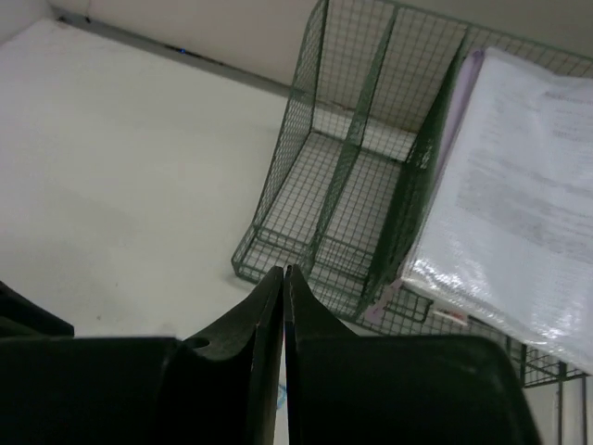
Measured from the camera, pixel (559, 386) is 45.8 cm away.
The picture puts pixel (81, 144) at a depth of 61.0 cm.
The estimated depth of pixel (8, 292) from the camera is 30.6 cm.
